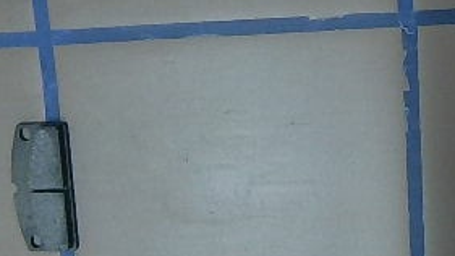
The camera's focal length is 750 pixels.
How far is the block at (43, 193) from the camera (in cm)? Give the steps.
Real size ≈ 8.9 cm
Endpoints: (36, 122), (50, 251)
Size in pixels = √((50 − 36)² + (251 − 122)²) = 130 px
Depth = focal length × real size / size in pixels = 750 × 8.9 / 130 = 51.3 cm
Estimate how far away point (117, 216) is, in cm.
51.4
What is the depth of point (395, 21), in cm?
48.2
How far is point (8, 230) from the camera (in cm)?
52.0
